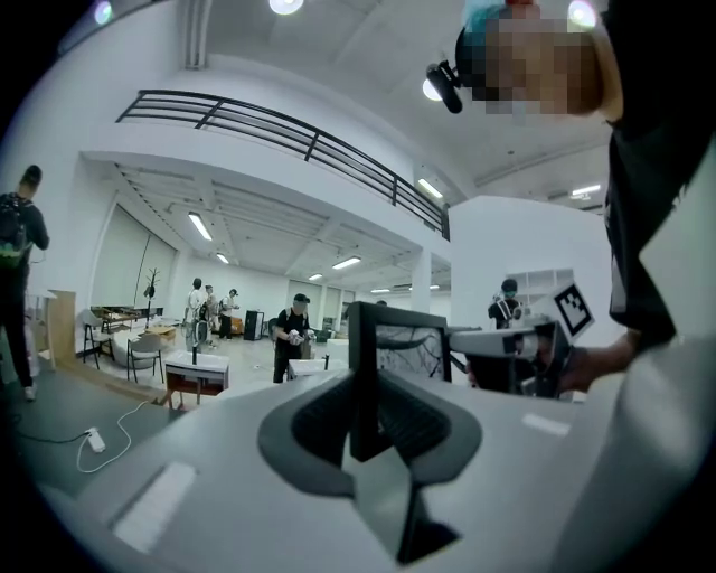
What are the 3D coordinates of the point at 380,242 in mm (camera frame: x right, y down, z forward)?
(383, -918, 3423)

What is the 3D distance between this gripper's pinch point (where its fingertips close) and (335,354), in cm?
475.8

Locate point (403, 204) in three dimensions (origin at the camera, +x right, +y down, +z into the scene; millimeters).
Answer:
(741, -1497, 2846)

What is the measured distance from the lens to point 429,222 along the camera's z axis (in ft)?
10.720

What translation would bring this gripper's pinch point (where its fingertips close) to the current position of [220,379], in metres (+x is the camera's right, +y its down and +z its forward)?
(-1.369, 0.849, 1.105)

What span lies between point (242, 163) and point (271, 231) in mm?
2013

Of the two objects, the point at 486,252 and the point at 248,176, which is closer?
the point at 248,176

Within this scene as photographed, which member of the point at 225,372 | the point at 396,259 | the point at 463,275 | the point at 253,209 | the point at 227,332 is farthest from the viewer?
the point at 227,332

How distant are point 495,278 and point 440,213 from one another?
1991 millimetres

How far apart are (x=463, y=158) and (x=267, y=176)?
5529mm

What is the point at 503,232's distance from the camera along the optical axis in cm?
250.1

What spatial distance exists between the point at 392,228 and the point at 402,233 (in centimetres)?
21.7

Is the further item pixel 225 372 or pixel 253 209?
pixel 253 209

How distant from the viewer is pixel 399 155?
3.289 metres

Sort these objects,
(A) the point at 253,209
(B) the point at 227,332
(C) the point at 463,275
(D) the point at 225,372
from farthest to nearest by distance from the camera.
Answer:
(B) the point at 227,332, (C) the point at 463,275, (A) the point at 253,209, (D) the point at 225,372

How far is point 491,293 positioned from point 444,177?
3.520 meters

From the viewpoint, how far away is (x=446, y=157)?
4.016 m

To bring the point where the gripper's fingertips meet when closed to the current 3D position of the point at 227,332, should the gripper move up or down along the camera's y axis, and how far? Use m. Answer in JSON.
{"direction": "down", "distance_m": 1.490}

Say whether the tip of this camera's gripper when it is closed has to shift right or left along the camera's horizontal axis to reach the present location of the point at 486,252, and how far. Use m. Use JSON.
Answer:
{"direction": "right", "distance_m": 2.330}

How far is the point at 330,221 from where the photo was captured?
2613mm

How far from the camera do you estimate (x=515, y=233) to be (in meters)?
2.335

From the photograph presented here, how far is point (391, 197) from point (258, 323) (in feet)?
18.836

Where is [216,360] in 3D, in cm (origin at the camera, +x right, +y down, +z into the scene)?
(-149.8, 76.7, 132.8)

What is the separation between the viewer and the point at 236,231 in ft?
10.497

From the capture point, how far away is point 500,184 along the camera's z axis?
14.074 feet

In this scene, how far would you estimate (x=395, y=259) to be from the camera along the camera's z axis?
4069 millimetres

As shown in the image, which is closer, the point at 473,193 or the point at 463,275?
the point at 463,275
